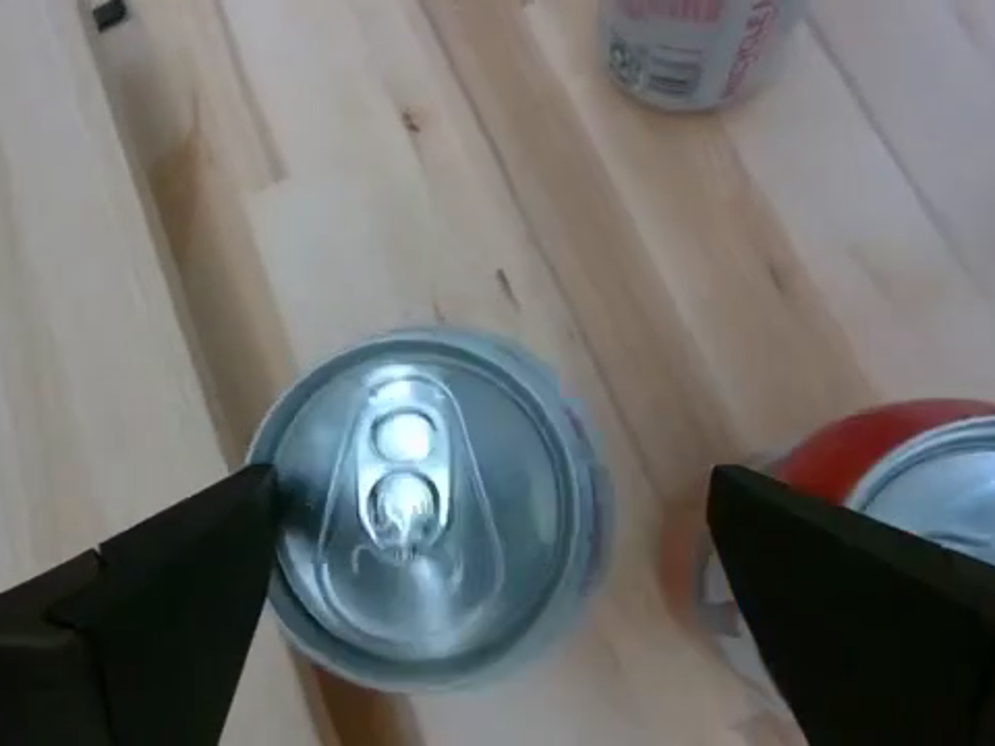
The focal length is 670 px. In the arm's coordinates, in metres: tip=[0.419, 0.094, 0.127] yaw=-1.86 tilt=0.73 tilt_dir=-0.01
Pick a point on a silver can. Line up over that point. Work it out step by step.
Silver can: pixel (417, 508)
Going straight down, the gripper lands at: (495, 498)
Gap right in the image ≈ -0.012 m
Gap up in the image ≈ -0.002 m
Image right, in the arm's axes = (cos(yaw), sin(yaw)) = (cos(-1.86), sin(-1.86)) = (-0.285, -0.958)
Image up, in the arm's axes = (-sin(yaw), cos(yaw)) = (0.958, -0.285)
Move = gap right * image right + gap up * image up = -0.012 * (-0.285, -0.958) + (-0.002) * (0.958, -0.285) = (0.002, 0.012) m
Goal = tip + move = (0.419, 0.094) + (0.002, 0.012) = (0.421, 0.106) m
Distance to move = sqrt(0.002^2 + 0.012^2) = 0.012 m
Lined up before moving (within 0.02 m)? 0.012 < 0.02, so yes
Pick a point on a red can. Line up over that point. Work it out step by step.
Red can: pixel (967, 488)
Going straight down, the gripper lands at: (495, 498)
Gap right in the image ≈ 0.067 m
Gap up in the image ≈ -0.002 m
Image right, in the arm's axes = (cos(yaw), sin(yaw)) = (cos(-1.86), sin(-1.86)) = (-0.285, -0.958)
Image up, in the arm's axes = (-sin(yaw), cos(yaw)) = (0.958, -0.285)
Move = gap right * image right + gap up * image up = 0.067 * (-0.285, -0.958) + (-0.002) * (0.958, -0.285) = (-0.021, -0.064) m
Goal = tip + move = (0.419, 0.094) + (-0.021, -0.064) = (0.398, 0.030) m
Distance to move = sqrt((-0.021)^2 + (-0.064)^2) = 0.067 m
Lined up before moving (within 0.02 m)? 0.067 >= 0.02, so no
